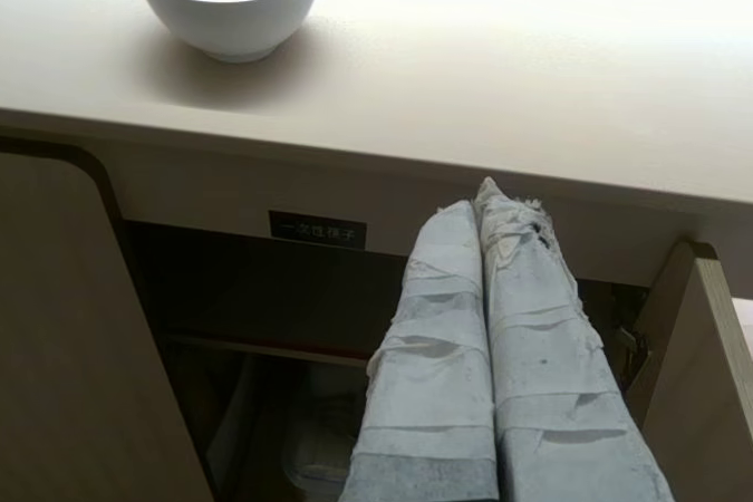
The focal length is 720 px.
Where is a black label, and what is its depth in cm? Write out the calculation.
Location: (290, 227)
Edges: (270, 223), (365, 236)
Span in the image = sqrt((365 - 270)^2 + (236 - 223)^2) = 96 px
Actual span: about 6.6 cm
Distance from the camera = focal length * actual span / span in the image = 720 * 6.6 / 96 = 49.5 cm
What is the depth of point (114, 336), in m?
0.616
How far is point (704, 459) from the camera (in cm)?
42.1
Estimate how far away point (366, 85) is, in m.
0.467
